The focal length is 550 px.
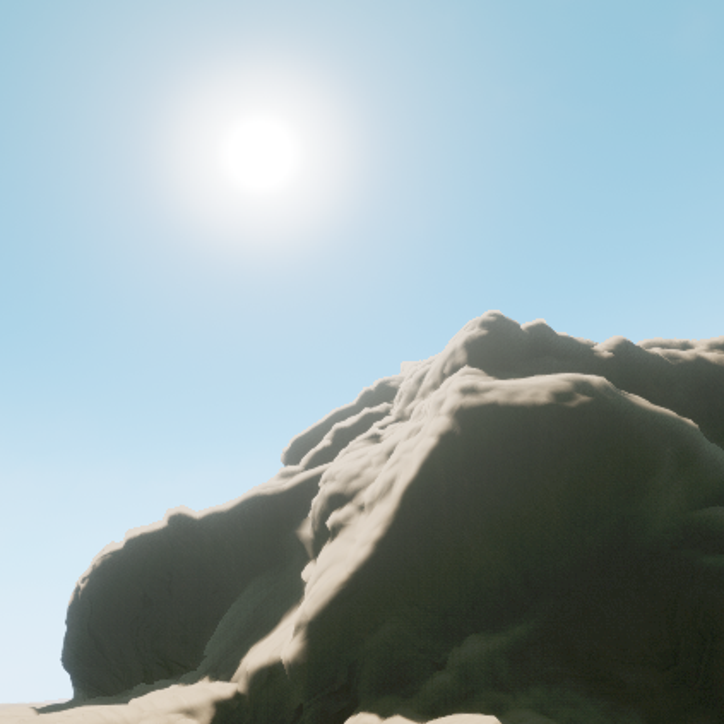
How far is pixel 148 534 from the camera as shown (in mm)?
43526

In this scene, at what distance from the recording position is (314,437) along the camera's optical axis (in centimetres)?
6170

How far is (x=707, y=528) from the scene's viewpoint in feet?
92.9

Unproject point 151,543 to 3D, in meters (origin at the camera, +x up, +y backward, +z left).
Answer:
(-15.09, -43.37, 17.42)

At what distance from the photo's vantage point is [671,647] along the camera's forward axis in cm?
2427

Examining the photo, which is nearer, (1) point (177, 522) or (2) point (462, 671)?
(2) point (462, 671)

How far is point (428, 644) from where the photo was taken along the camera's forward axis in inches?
959

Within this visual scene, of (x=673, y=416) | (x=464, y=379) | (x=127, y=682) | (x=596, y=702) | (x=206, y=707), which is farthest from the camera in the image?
(x=127, y=682)

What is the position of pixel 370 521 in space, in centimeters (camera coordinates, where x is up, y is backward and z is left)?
(-870, -3000, -26)

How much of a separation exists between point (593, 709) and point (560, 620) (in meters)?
4.70

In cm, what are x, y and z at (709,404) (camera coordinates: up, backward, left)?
(-355, -4744, -2706)

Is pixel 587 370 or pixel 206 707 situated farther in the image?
pixel 587 370

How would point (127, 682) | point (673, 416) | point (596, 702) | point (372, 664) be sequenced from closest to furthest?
point (596, 702) → point (372, 664) → point (673, 416) → point (127, 682)

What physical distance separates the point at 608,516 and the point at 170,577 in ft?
104

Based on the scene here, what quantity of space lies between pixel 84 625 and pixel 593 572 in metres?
37.7

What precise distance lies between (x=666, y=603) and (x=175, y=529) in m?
33.0

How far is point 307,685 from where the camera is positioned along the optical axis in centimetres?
2347

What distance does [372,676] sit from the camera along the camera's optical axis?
22.6m

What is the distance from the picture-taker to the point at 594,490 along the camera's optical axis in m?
27.4

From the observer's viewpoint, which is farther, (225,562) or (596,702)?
(225,562)

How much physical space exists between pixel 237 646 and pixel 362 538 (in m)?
9.93

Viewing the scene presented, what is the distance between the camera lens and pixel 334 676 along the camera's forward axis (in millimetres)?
23626

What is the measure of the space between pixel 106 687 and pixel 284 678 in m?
25.8
